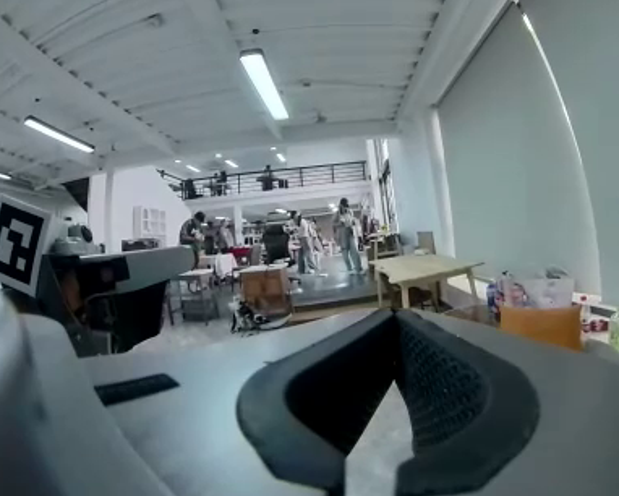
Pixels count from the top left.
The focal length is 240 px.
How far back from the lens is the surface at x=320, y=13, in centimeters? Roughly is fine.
143 centimeters
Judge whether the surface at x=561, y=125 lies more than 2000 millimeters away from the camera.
No
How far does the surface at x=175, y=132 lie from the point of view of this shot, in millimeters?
3602 millimeters
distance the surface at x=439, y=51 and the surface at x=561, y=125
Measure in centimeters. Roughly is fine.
140 centimeters
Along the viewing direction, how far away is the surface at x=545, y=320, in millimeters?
759 millimeters
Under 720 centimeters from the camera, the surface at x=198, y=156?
Yes
